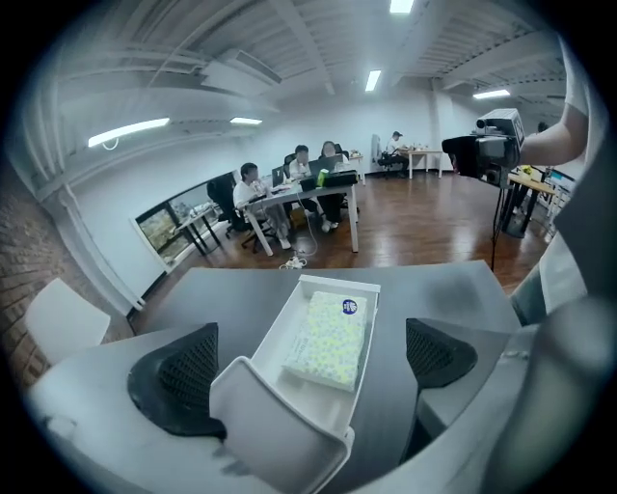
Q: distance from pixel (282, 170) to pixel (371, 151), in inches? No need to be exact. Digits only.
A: 119
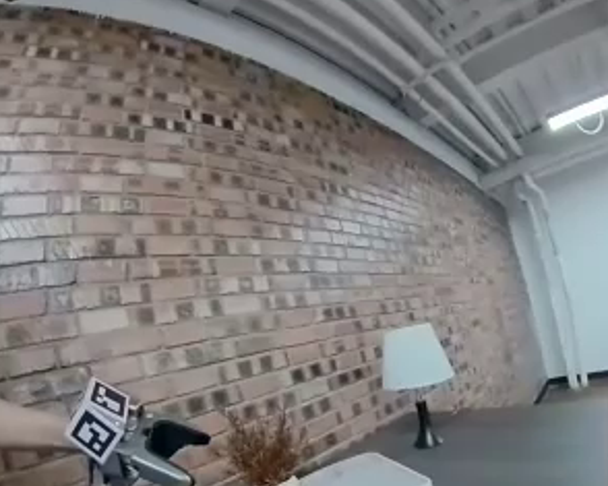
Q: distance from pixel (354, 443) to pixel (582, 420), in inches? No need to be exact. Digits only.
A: 29
